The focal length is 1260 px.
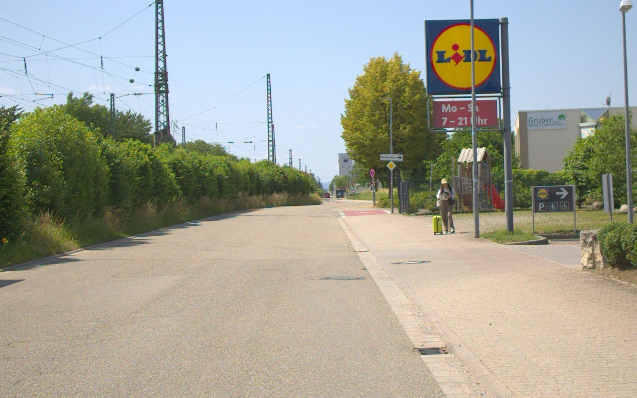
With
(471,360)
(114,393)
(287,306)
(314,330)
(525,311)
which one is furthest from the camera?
(287,306)

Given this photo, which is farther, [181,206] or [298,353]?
[181,206]

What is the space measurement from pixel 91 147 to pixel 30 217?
26.3 ft

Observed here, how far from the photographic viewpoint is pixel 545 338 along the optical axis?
12768 millimetres

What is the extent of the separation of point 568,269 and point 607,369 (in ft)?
37.9

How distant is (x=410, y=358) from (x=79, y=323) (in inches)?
194

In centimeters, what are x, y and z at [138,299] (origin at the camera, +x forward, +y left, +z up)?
(1830, 262, -146)

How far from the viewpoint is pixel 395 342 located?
13182 millimetres

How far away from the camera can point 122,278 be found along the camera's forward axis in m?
22.8

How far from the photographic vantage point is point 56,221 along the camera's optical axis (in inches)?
1160

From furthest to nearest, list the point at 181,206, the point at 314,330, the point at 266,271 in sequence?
1. the point at 181,206
2. the point at 266,271
3. the point at 314,330

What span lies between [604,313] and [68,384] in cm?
698

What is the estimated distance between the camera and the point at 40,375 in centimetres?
1083

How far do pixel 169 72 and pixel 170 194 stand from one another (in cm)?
2320

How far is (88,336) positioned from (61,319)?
1.98m

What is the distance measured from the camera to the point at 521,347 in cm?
1214

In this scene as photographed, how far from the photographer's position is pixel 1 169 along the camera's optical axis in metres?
26.3

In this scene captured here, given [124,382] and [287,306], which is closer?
[124,382]

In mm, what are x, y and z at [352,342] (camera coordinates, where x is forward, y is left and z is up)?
(13218, -355, -1494)

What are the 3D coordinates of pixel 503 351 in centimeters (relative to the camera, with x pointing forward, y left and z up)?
(1198, -176, -144)

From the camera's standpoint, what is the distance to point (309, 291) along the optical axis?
19.8m

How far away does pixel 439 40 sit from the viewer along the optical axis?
33018 millimetres

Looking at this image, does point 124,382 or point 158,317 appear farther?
point 158,317
